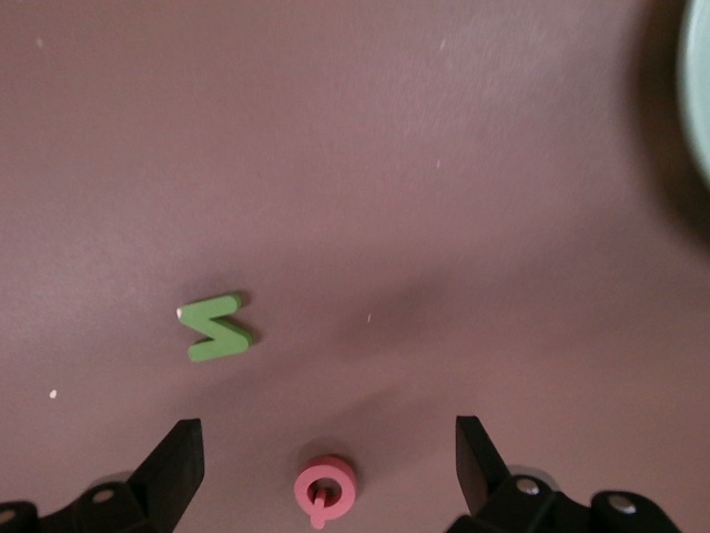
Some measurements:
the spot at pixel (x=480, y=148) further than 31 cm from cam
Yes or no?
No.
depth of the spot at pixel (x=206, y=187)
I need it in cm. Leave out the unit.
20.7
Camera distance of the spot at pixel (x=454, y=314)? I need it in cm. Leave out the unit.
21.3
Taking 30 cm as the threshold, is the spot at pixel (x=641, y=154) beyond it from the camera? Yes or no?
No.
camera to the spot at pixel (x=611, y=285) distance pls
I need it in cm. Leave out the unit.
20.6
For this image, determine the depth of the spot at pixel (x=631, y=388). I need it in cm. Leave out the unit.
21.5
